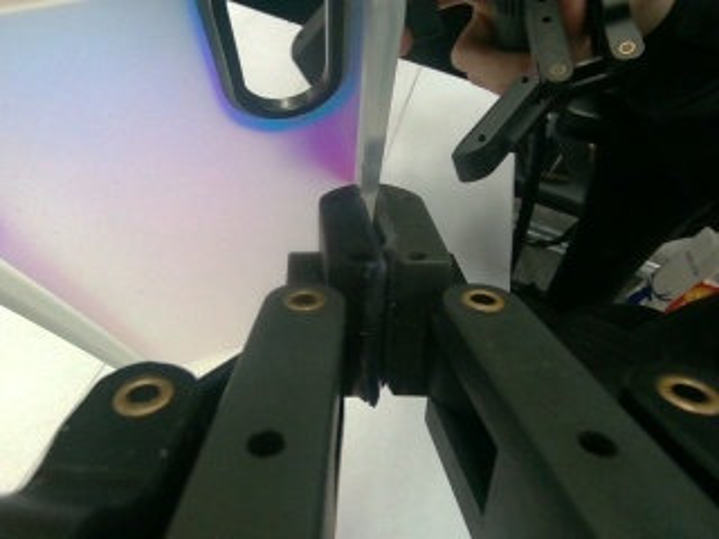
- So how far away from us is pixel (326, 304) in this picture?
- 0.080 metres
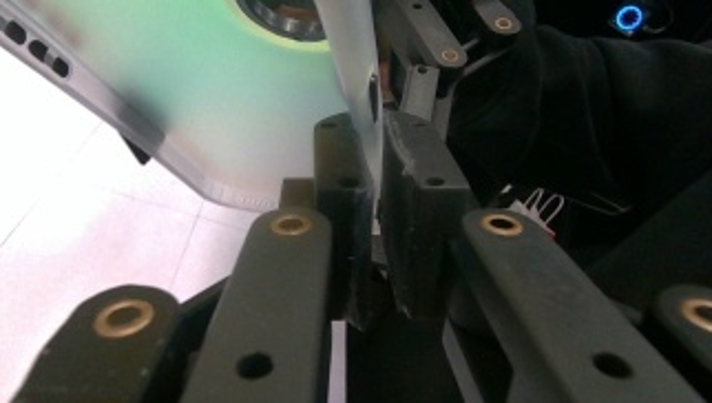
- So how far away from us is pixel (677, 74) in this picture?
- 0.366 metres
